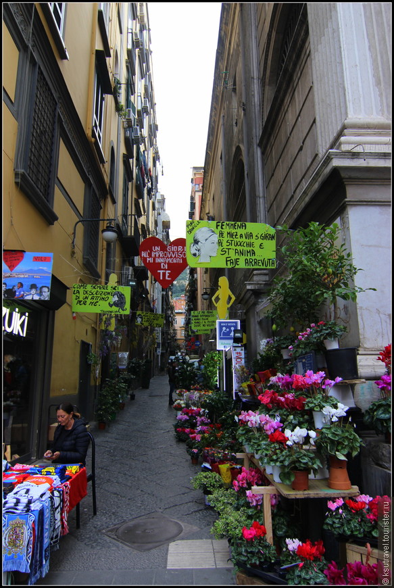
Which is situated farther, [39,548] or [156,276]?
[156,276]

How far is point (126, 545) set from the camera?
4.23 meters

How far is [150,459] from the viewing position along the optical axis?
26.2 feet

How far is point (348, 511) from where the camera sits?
305 centimetres

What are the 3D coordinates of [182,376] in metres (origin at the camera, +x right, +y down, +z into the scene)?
(-0.52, 2.86, 14.67)

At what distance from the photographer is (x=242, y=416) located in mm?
4039

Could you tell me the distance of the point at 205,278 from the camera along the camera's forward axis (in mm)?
33094

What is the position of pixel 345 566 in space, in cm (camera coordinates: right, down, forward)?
(106, 194, 300)

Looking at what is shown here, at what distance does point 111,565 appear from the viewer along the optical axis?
3.82m

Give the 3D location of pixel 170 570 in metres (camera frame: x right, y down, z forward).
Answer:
(-0.23, 2.44, 3.72)

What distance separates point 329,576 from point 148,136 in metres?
31.6

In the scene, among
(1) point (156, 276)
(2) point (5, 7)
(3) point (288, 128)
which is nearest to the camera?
(2) point (5, 7)

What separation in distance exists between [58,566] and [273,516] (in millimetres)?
1998

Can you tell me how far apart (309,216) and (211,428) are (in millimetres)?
3974

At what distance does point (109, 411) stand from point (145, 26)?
25675 mm

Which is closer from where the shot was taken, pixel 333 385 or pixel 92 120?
pixel 333 385

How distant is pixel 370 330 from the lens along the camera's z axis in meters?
4.16

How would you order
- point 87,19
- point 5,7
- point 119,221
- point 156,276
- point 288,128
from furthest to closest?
point 119,221 > point 87,19 > point 156,276 > point 288,128 > point 5,7

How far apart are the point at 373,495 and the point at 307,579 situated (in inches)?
43.6

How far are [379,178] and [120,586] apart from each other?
4499mm

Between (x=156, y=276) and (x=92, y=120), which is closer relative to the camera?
(x=156, y=276)

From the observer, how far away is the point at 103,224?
1355cm

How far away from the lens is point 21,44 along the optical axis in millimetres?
6004
